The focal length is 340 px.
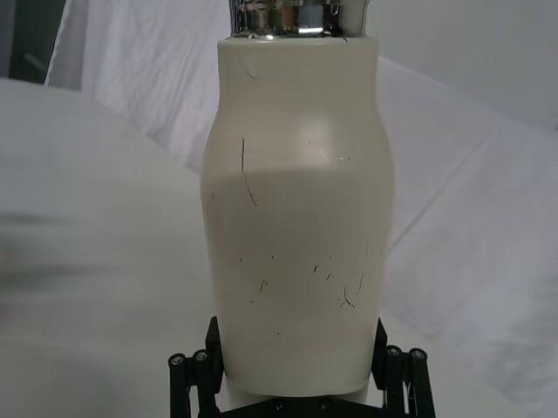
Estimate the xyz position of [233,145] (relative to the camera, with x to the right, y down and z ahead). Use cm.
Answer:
(-1.4, -2.0, 9.8)

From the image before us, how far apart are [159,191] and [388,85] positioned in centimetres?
38.6

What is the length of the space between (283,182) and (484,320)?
0.51m

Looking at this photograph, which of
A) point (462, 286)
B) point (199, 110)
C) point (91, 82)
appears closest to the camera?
point (462, 286)

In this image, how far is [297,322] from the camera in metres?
0.12

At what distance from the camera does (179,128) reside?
724 mm

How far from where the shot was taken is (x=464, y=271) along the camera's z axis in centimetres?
48.5

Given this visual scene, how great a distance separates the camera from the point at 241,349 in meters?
0.13

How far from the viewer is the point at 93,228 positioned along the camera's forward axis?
391 mm

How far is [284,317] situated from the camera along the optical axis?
0.384 ft

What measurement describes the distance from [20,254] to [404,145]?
484mm

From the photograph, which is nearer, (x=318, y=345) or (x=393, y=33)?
(x=318, y=345)

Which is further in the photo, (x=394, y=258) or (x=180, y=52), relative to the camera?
(x=180, y=52)

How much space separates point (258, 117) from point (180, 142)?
26.74 inches

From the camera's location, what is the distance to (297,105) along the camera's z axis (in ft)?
0.30

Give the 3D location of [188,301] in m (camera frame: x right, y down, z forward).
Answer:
(-0.096, 0.089, 0.350)

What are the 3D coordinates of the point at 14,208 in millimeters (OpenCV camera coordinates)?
(-286, -6, 363)

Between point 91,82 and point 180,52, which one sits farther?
point 91,82

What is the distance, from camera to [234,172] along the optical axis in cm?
9.8

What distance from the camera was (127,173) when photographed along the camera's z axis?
1.804 feet

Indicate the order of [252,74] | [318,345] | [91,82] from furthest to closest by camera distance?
[91,82], [318,345], [252,74]

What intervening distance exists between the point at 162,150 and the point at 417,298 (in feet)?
1.82

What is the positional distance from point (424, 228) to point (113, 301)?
0.41 metres
